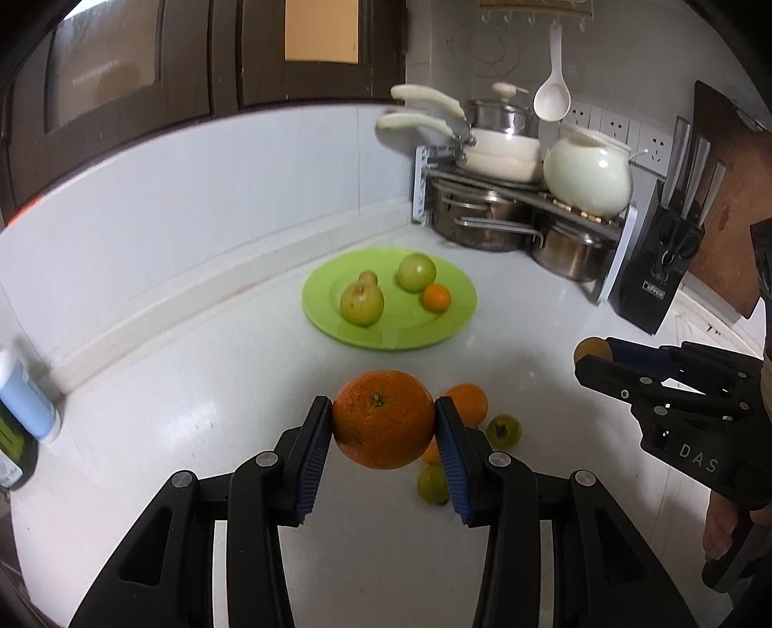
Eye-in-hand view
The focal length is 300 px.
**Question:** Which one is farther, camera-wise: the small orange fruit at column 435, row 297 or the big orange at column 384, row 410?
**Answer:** small orange fruit

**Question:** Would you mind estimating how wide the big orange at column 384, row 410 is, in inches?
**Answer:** 1.5

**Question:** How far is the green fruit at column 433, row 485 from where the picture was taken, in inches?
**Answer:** 7.1

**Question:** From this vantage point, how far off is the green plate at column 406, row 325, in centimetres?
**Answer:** 33.6

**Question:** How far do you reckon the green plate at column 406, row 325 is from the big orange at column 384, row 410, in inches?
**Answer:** 9.4

